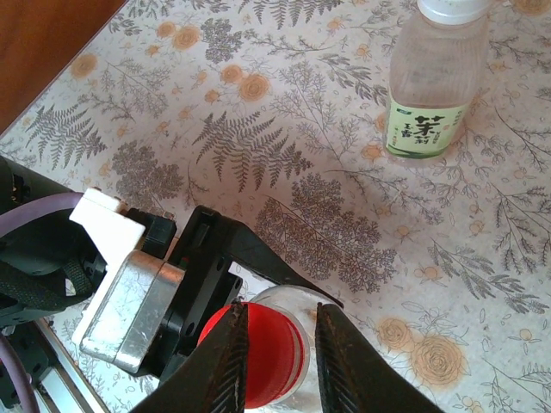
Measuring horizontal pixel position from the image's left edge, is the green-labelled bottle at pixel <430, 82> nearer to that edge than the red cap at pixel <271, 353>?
no
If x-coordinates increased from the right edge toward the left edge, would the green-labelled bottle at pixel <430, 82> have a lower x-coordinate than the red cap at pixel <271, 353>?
yes
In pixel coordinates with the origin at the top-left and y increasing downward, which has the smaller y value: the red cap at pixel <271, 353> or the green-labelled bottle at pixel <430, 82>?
the green-labelled bottle
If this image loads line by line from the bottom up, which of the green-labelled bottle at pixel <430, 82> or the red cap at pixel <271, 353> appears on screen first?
the red cap
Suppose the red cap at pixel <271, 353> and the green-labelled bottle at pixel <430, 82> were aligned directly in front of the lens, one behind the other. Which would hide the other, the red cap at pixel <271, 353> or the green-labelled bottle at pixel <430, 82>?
the red cap
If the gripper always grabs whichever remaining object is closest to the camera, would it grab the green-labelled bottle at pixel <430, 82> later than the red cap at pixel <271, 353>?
yes
